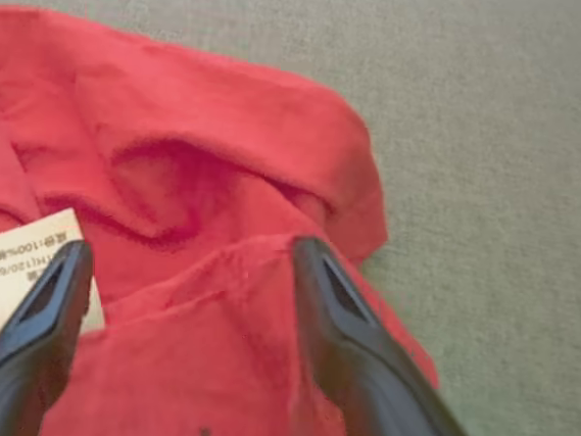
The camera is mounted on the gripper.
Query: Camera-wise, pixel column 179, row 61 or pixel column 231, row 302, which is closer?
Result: pixel column 231, row 302
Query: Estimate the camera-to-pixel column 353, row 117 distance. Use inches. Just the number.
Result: 7.0
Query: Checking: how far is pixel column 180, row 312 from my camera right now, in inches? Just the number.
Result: 5.2
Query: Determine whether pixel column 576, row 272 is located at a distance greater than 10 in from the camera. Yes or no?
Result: No
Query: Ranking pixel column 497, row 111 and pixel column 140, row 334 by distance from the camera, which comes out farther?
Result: pixel column 497, row 111
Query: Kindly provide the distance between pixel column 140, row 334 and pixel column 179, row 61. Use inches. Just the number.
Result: 4.2
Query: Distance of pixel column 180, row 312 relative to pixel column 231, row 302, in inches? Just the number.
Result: 0.6
